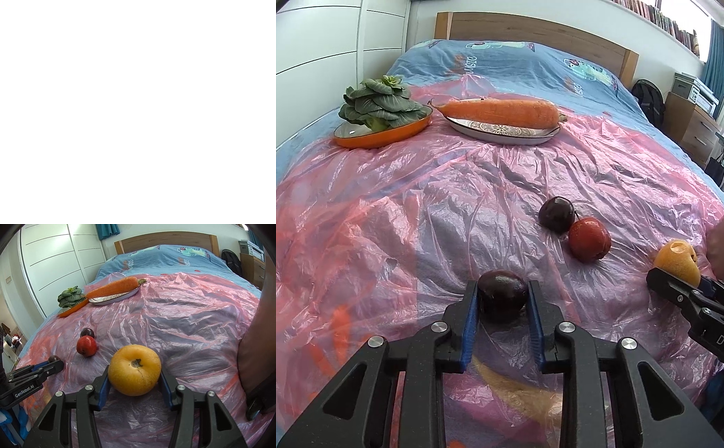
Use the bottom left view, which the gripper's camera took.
Prompt: 0.029 m of clearance, enough for the yellow-orange round fruit located at x=134, y=369?
A: Yes
B: No
Response: B

Prompt: How far away from the viewer does the yellow-orange round fruit located at x=134, y=369 sit?
A: 0.020 m
B: 0.033 m
C: 0.053 m
D: 0.086 m
Response: D

